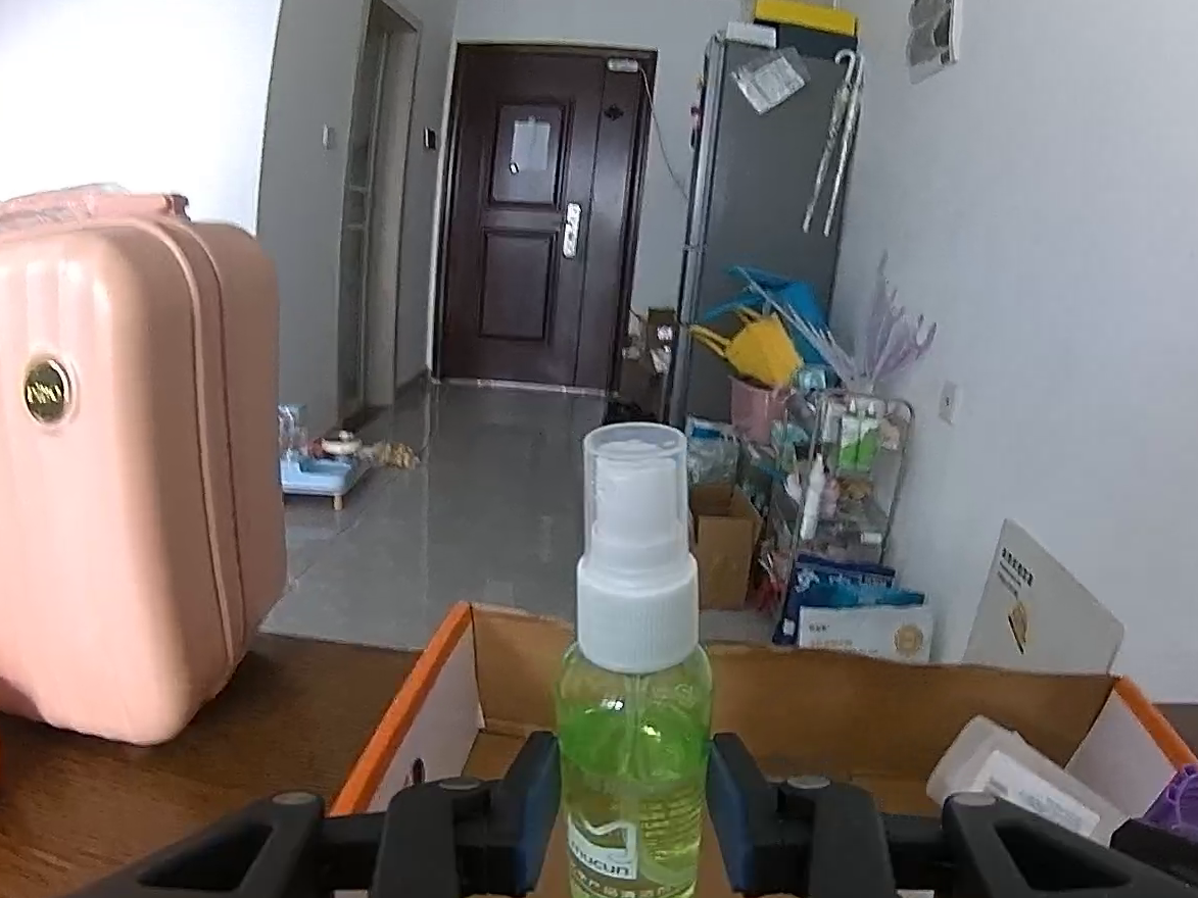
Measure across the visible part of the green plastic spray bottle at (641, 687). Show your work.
Actual span ≈ 2.7 cm
Endpoints: (557, 687), (711, 687)
Apparent span = 711 - 557 = 154 px
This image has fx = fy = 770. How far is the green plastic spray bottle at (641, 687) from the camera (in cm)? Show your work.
Depth = focal length × actual span / apparent span = 770 × 2.7 / 154 = 13.5 cm
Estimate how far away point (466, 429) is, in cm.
360.8
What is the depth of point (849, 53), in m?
2.24
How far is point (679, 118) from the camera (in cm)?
377.5
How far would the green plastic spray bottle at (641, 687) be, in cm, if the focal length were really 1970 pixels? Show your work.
Depth = focal length × actual span / apparent span = 1970 × 2.7 / 154 = 34.5 cm
